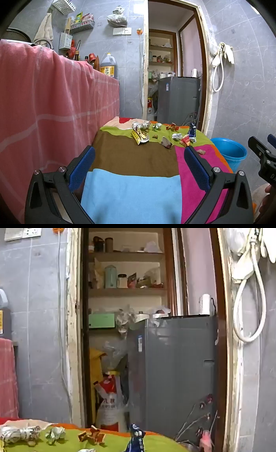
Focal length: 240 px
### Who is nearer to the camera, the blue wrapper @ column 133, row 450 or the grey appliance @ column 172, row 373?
the blue wrapper

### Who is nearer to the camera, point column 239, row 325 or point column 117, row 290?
point column 239, row 325

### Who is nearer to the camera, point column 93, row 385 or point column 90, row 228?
point column 93, row 385

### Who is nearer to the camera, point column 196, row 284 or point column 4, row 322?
point column 4, row 322

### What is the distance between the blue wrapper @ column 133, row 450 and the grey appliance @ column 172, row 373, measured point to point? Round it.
approximately 3 ft

